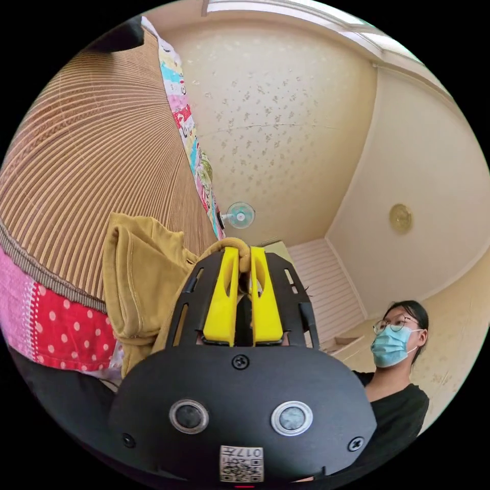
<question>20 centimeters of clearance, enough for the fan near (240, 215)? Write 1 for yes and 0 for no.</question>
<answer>0</answer>
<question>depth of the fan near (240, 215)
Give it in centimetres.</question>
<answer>209 centimeters.</answer>
